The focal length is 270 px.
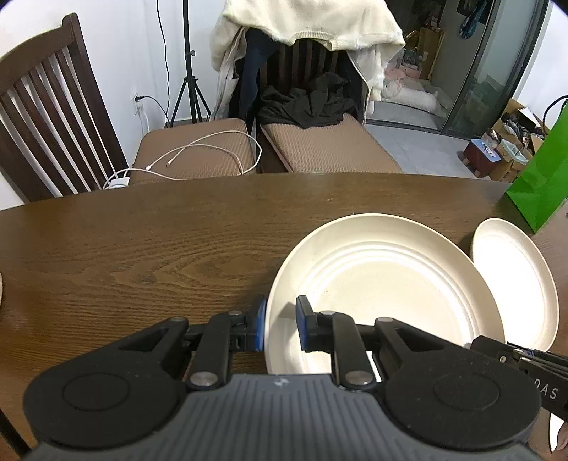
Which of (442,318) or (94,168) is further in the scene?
(94,168)

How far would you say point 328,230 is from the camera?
0.198m

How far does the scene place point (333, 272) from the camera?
0.198 meters

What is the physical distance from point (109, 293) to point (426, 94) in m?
2.968

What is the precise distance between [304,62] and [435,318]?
949 mm

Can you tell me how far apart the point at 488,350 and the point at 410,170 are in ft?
5.537

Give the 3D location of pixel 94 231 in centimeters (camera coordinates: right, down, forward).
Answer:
(-21.5, -0.7, 24.9)

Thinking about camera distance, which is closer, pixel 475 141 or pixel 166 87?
pixel 166 87

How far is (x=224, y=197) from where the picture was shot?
0.292 meters

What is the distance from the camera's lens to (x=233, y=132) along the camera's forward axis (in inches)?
31.98

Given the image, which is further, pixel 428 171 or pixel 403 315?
pixel 428 171

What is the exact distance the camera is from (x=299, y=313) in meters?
0.128

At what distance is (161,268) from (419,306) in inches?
9.27

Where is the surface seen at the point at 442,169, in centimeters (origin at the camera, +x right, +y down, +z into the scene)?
(117.8, -50.0, 166.2)

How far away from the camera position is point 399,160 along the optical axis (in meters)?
1.634

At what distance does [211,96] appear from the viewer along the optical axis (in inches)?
48.34

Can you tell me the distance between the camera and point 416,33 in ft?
7.980

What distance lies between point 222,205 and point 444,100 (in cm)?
317.4

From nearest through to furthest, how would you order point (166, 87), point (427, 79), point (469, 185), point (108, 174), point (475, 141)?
1. point (469, 185)
2. point (108, 174)
3. point (166, 87)
4. point (475, 141)
5. point (427, 79)

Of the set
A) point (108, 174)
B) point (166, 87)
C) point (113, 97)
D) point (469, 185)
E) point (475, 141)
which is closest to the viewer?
point (469, 185)

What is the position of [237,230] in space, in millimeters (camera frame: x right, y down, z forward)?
(-46, -6, 268)

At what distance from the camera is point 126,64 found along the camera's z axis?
793 millimetres

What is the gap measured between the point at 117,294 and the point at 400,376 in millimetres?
245
